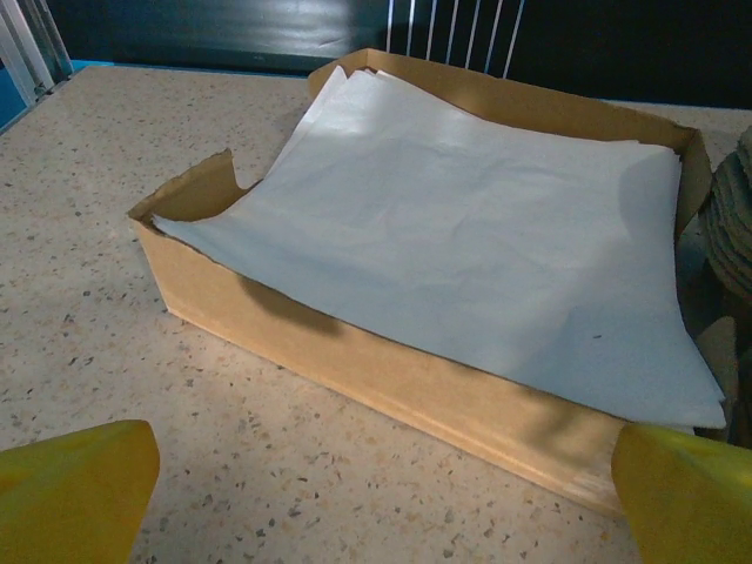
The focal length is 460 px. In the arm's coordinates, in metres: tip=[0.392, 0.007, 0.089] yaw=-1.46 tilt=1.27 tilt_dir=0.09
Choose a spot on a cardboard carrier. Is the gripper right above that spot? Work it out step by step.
Cardboard carrier: at (546, 440)
Spot straight below the gripper: (364, 559)
Offset right in the picture: about 0.056 m
Offset up in the picture: about 0.026 m
Picture right, in the arm's axes = (cos(yaw), sin(yaw)) = (cos(-1.46), sin(-1.46)) = (0.111, -0.994)
Picture up, in the arm's axes = (-sin(yaw), cos(yaw)) = (0.994, 0.111)
Move = offset right * picture right + offset up * picture up = 0.056 * (0.111, -0.994) + 0.026 * (0.994, 0.111) = (0.032, -0.053) m
Goal = tip + move = (0.392, 0.007) + (0.032, -0.053) = (0.424, -0.046) m
Length of the move = sqrt(0.032^2 + (-0.053)^2) = 0.062 m
Lined up (within 0.02 m)? 0.062 >= 0.02, so no
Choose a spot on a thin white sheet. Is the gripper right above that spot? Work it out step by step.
Thin white sheet: at (508, 252)
Spot straight below the gripper: (364, 559)
Offset right in the picture: about 0.059 m
Offset up in the picture: about 0.112 m
Picture right, in the arm's axes = (cos(yaw), sin(yaw)) = (cos(-1.46), sin(-1.46)) = (0.111, -0.994)
Picture up, in the arm's axes = (-sin(yaw), cos(yaw)) = (0.994, 0.111)
Move = offset right * picture right + offset up * picture up = 0.059 * (0.111, -0.994) + 0.112 * (0.994, 0.111) = (0.118, -0.046) m
Goal = tip + move = (0.392, 0.007) + (0.118, -0.046) = (0.510, -0.039) m
Length of the move = sqrt(0.118^2 + (-0.046)^2) = 0.127 m
Lined up (within 0.02 m)? 0.127 >= 0.02, so no
